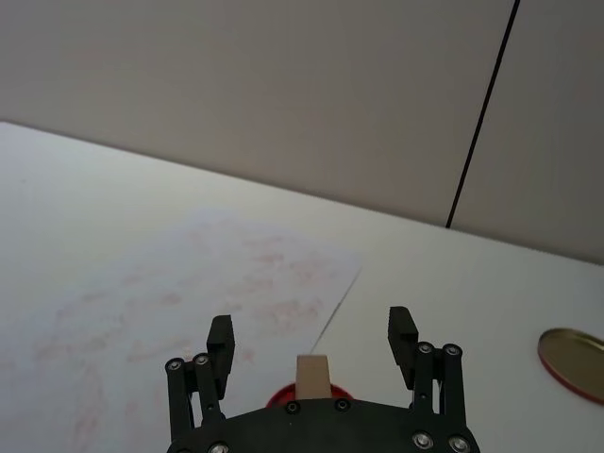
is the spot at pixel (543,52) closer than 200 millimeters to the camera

No

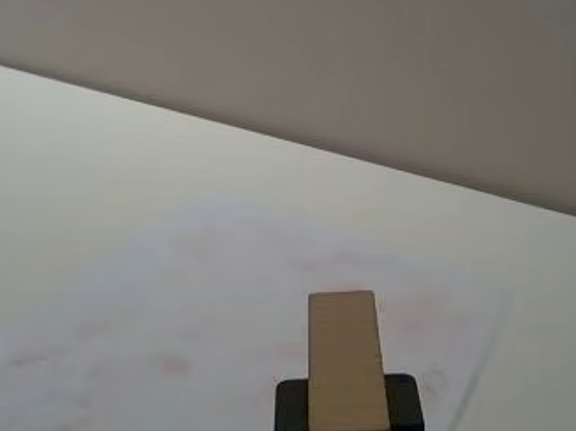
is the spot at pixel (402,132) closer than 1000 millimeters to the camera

Yes

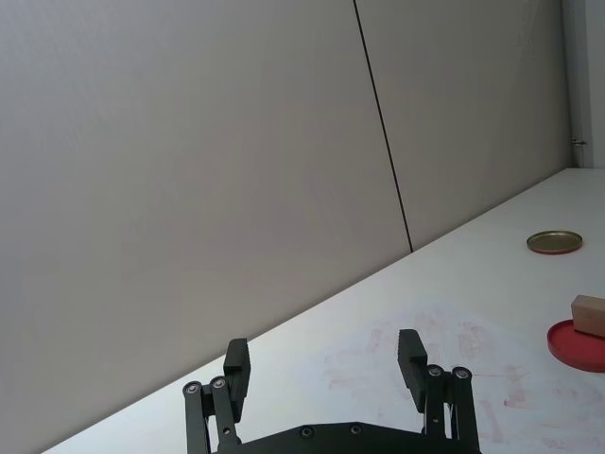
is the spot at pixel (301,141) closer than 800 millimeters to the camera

Yes

